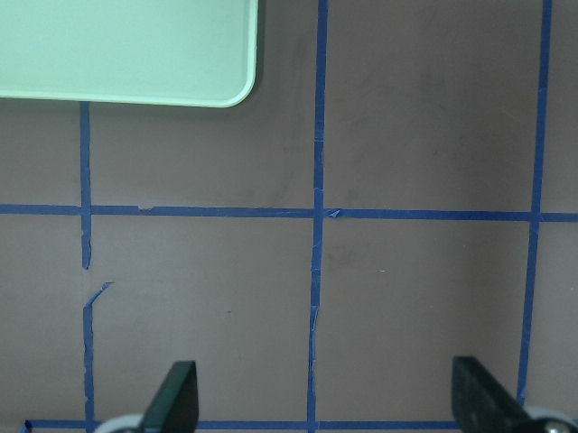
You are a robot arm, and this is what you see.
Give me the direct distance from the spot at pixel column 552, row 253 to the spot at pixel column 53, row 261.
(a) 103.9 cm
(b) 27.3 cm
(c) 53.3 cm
c
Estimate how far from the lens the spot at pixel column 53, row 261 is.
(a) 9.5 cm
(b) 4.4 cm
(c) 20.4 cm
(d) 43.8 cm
d
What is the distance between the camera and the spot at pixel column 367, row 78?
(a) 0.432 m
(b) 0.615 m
a
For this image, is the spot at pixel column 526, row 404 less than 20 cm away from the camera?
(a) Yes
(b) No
b
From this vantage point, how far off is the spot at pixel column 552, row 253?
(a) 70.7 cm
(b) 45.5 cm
b
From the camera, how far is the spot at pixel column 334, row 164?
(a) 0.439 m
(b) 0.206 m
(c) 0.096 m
a
